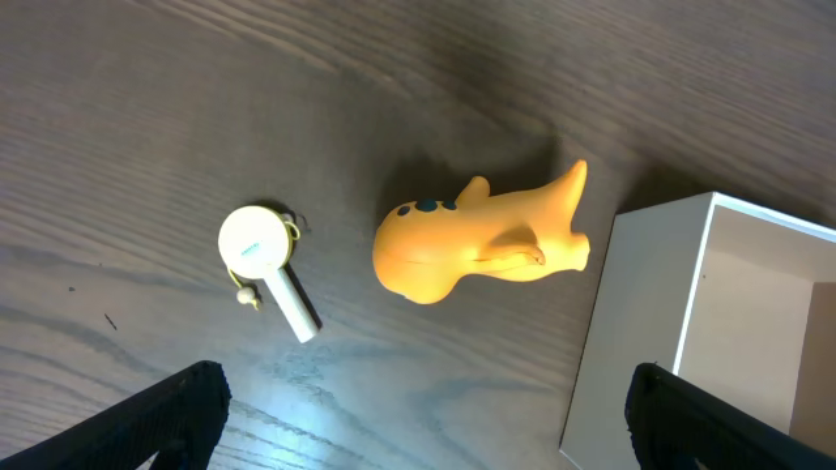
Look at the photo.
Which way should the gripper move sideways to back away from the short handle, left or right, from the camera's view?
right
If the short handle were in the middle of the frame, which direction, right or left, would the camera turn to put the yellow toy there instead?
right
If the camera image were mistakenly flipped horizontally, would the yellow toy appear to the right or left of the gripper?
left
